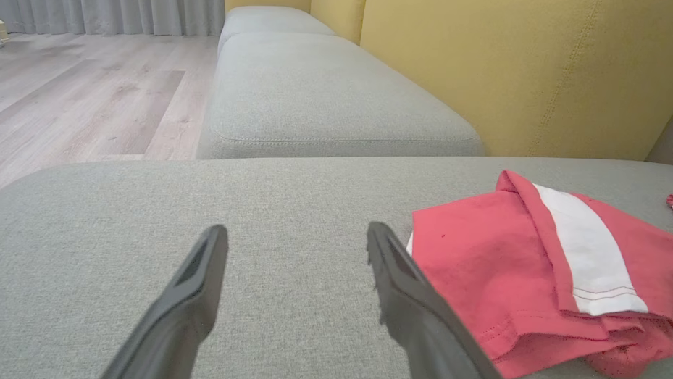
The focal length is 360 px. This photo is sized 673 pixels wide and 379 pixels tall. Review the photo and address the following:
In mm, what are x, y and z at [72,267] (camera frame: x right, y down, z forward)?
(-215, 63, 261)

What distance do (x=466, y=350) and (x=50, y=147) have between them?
5.151 ft

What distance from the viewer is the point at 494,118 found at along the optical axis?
784mm

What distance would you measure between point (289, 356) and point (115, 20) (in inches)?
156.89

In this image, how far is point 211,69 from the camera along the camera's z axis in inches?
91.54

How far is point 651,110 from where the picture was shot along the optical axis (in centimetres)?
70.3

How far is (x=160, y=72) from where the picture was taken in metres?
2.173

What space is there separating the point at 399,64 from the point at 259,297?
1111 mm

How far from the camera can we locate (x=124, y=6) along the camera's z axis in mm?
3129

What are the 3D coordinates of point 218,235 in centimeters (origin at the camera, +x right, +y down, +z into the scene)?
(-3.2, 1.2, 9.3)

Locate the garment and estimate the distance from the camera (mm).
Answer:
(556, 275), 257 mm

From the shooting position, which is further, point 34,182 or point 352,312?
point 34,182

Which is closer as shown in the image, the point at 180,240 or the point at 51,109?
the point at 180,240

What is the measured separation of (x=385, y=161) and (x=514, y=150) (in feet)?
1.248

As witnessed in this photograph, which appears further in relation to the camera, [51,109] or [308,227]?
[51,109]

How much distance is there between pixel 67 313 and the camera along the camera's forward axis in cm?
22.5

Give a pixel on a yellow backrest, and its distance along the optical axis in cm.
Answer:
(542, 36), 67.6 cm

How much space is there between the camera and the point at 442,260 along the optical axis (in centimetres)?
26.7

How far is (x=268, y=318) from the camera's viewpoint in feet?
0.798
